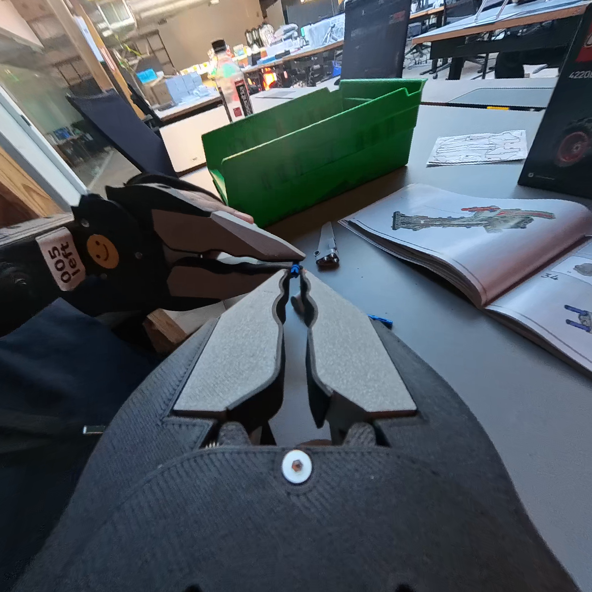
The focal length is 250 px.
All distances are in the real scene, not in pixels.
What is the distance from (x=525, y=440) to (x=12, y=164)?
109.6cm

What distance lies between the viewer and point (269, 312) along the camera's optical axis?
9.9 cm

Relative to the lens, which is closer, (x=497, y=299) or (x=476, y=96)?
(x=497, y=299)

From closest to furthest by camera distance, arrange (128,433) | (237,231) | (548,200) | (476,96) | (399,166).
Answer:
1. (128,433)
2. (237,231)
3. (548,200)
4. (399,166)
5. (476,96)

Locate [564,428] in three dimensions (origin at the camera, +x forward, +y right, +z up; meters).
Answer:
(0.134, 0.145, -0.072)

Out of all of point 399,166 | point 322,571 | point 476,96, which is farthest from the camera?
point 476,96

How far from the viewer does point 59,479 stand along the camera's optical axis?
0.174m

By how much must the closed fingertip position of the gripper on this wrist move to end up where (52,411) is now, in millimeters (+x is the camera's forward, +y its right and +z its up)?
(46, -194, -106)

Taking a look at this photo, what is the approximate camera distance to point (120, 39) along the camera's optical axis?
4.591m

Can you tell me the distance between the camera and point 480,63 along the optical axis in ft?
9.829

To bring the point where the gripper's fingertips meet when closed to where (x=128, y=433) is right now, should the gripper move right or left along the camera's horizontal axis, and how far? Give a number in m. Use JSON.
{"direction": "left", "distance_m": 0.039}

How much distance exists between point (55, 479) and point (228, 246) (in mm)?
203

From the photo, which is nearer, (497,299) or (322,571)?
(322,571)

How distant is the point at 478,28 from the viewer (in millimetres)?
1384

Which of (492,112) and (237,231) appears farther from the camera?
(492,112)

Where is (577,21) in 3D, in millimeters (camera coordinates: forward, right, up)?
(1165, 1321, 1286)

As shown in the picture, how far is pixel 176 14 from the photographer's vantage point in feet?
15.309

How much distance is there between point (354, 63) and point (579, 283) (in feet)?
5.876

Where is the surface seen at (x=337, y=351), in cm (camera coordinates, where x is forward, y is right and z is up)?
(8.2, 1.4, -1.8)

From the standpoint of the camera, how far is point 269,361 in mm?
78

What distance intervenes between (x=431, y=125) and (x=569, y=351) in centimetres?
50.0

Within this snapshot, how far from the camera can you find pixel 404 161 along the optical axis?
38.1cm

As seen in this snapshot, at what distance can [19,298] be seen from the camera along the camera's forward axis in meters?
0.131

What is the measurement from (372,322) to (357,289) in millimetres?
148

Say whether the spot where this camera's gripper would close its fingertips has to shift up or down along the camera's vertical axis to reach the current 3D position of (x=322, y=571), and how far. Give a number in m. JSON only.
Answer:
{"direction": "down", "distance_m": 0.056}

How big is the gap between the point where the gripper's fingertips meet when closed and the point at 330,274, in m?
0.116

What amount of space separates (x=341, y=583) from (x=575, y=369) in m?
0.200
